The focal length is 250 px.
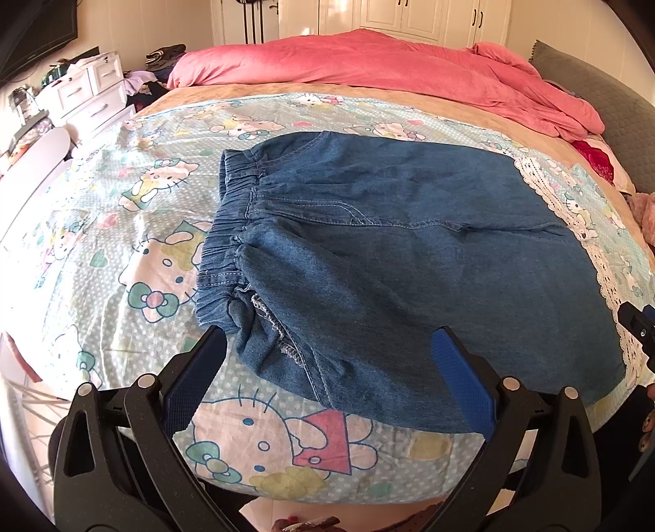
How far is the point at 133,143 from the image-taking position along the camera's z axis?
355 mm

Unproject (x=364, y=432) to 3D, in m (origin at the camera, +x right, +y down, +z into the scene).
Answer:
(0.023, 0.105, 0.128)

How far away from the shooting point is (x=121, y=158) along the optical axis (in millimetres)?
319

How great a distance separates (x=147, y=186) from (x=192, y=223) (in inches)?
5.33

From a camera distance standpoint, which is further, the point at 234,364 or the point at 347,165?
the point at 347,165

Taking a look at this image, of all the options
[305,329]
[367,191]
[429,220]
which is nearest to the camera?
[305,329]

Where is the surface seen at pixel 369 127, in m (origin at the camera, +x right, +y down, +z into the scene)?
(0.072, -0.223, 0.375)

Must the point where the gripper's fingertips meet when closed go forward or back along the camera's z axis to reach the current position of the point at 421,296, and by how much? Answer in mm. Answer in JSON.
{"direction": "forward", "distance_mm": 40}

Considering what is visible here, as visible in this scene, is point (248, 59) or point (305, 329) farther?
point (248, 59)

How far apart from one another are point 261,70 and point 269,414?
0.769 metres

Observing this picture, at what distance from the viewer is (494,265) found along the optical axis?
194 millimetres

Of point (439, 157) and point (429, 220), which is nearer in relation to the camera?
point (429, 220)

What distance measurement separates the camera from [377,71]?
0.543 m

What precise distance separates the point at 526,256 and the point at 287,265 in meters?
0.231

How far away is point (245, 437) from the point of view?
0.124m

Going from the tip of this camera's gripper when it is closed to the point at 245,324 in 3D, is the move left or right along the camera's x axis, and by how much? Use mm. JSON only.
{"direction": "left", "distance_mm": 49}

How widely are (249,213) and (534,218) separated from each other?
1.078 ft

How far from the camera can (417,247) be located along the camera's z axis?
7.92 inches

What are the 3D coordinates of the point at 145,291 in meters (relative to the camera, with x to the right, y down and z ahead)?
(-0.150, 0.025, 0.170)

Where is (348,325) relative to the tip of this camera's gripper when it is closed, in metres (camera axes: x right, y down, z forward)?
(0.012, 0.001, 0.006)

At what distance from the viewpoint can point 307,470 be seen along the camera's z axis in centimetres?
11.7

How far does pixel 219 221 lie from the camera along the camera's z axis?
0.651 feet

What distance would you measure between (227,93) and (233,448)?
710 mm

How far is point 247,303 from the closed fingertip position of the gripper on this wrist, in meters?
0.053

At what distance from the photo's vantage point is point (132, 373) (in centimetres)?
13.3

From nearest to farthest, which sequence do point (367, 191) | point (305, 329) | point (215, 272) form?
1. point (305, 329)
2. point (215, 272)
3. point (367, 191)

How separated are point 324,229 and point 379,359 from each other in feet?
0.388
